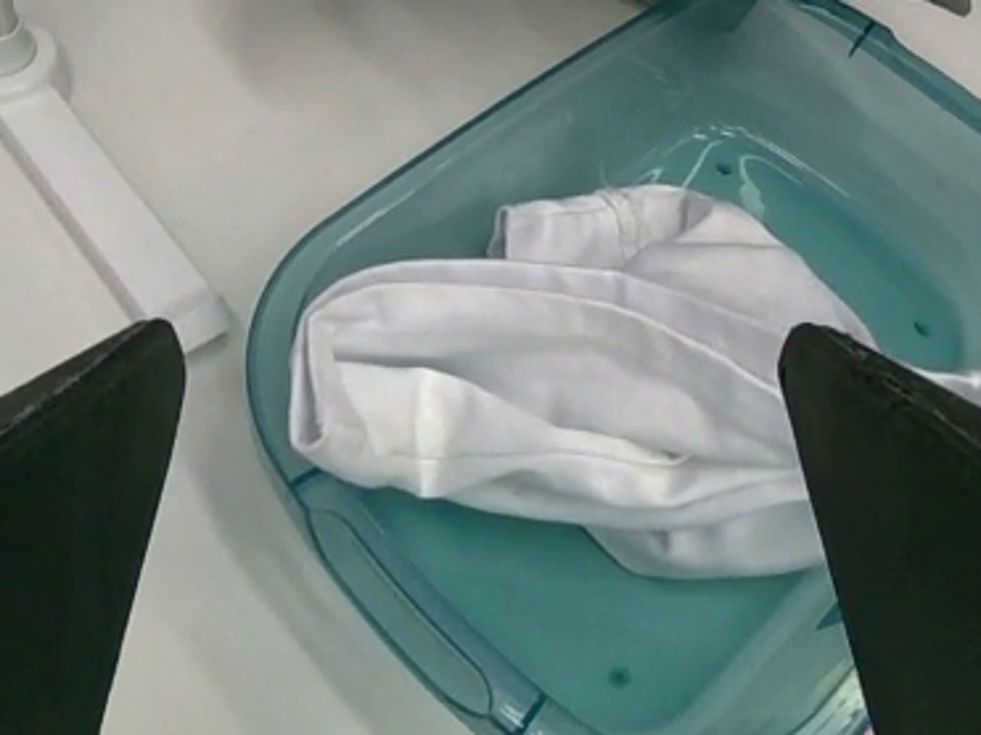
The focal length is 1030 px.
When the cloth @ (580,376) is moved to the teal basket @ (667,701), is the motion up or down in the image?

down

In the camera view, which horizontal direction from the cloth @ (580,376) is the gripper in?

left

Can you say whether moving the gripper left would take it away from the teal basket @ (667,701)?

yep

